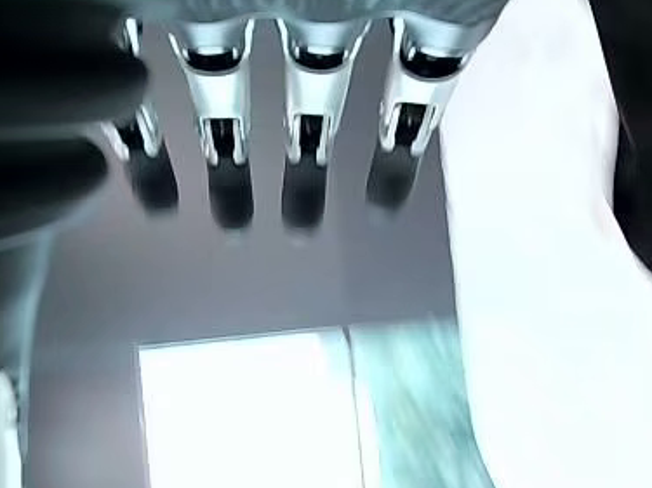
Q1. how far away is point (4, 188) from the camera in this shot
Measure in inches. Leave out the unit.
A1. 2.3

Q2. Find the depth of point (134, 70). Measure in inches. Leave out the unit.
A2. 2.5

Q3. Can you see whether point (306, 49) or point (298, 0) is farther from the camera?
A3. point (306, 49)

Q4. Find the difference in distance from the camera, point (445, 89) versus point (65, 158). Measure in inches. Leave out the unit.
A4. 3.4

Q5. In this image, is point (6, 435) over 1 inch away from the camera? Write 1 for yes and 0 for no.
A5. 1

